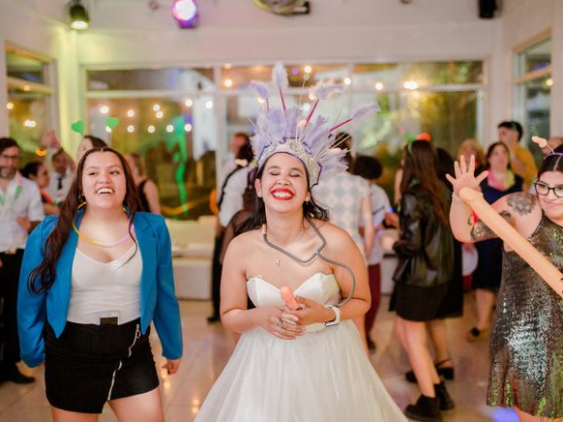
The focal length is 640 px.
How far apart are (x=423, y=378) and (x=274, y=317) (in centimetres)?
213

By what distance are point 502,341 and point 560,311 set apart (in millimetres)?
250

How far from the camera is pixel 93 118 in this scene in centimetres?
846

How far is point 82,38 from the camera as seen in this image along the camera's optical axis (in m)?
8.15

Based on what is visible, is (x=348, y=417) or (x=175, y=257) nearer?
(x=348, y=417)

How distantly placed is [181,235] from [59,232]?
5.93 meters

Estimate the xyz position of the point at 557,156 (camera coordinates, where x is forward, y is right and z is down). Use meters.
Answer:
(2.42, 1.05, -0.21)

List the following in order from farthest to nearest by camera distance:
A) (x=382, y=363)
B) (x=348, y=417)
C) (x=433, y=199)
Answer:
(x=382, y=363)
(x=433, y=199)
(x=348, y=417)

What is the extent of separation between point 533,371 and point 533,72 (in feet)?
17.7

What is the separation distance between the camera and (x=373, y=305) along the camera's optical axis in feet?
16.0

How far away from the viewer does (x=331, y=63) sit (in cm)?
805

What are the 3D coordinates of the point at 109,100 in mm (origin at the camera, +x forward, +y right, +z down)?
(8392, -2251, -1453)

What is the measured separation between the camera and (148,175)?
8.44 metres

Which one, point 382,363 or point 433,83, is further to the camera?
point 433,83

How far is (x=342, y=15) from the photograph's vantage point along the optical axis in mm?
7858

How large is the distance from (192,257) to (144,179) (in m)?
2.44

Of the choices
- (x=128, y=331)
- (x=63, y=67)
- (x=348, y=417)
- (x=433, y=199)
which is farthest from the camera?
(x=63, y=67)

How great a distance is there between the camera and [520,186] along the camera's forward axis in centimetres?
539

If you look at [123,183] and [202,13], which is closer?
[123,183]

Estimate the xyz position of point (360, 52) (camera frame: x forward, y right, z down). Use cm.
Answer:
(793, 98, -197)

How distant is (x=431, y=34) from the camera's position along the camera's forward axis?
308 inches

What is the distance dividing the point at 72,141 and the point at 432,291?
578 centimetres

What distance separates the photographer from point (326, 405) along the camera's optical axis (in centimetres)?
207
